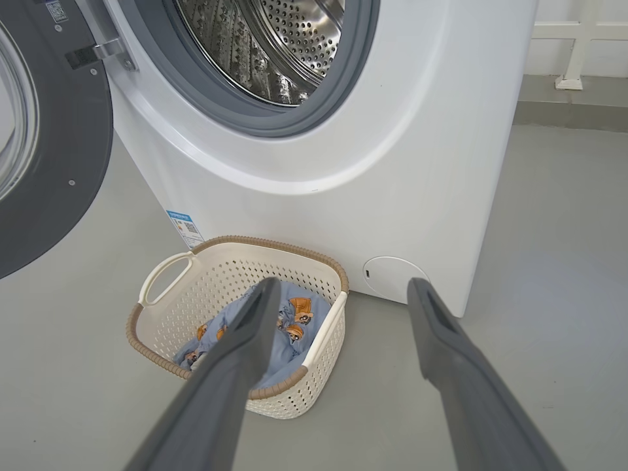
What's the distance from my viewpoint to point 378,336? (in m) Just the number.
0.498

Please tell me the depth of point 199,55 as seen from the camera. (in m) Just the number.
0.448

How far away from the viewer does point 447,126 sit? (in m) Just the number.
0.291

Can you tell me which is farther away, point 478,275 or point 112,70?
point 478,275

What's the depth of point 97,139 in this frame? (in m) Just the number.
0.434

What depth does the camera see point 503,259 at? (in m) Just the number.
0.557

